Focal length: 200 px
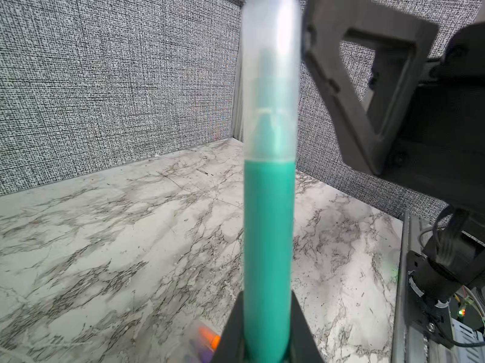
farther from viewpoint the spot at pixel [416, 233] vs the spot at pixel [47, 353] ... The spot at pixel [416, 233]
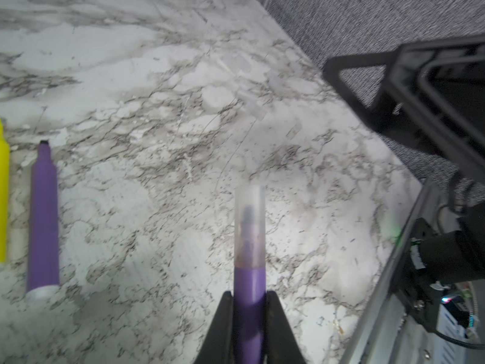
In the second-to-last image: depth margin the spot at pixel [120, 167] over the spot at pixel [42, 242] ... 211 mm
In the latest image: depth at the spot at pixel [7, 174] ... 160 mm
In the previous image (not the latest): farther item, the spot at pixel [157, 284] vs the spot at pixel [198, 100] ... The spot at pixel [198, 100]
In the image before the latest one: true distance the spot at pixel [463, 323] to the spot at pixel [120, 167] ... 818 mm
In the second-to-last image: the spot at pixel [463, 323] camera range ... 321 mm
